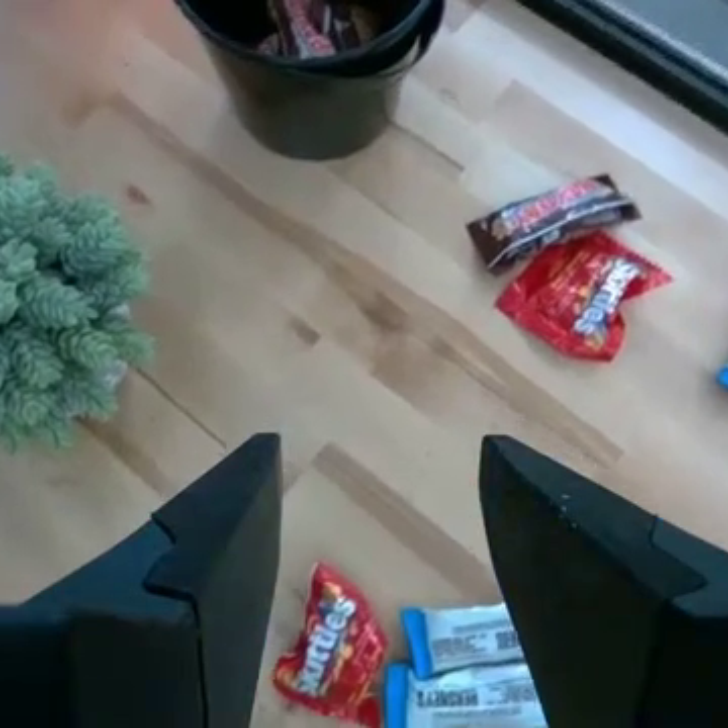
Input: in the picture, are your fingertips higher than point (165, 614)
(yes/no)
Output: Yes
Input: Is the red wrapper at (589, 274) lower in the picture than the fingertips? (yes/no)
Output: No
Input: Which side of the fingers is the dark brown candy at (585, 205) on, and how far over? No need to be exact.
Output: Right by 0.14 m
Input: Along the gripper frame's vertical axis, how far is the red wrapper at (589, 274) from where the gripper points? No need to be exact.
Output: Down by 0.03 m
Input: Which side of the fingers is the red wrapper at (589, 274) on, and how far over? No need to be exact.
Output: Right by 0.14 m
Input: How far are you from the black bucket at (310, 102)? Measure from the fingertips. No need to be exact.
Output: Around 0.28 m
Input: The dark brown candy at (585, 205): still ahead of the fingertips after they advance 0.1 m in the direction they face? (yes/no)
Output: Yes
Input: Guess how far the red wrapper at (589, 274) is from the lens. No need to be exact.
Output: Around 0.39 m
